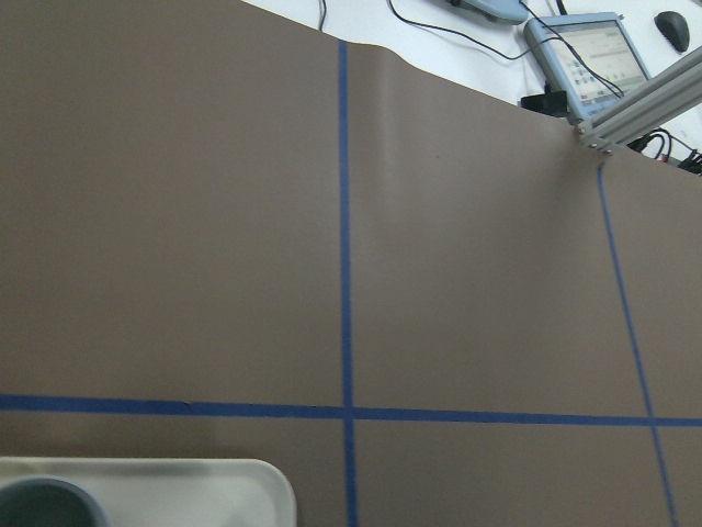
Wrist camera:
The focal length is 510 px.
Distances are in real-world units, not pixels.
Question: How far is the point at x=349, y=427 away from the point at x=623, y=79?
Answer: 912 mm

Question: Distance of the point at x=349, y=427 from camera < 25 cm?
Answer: no

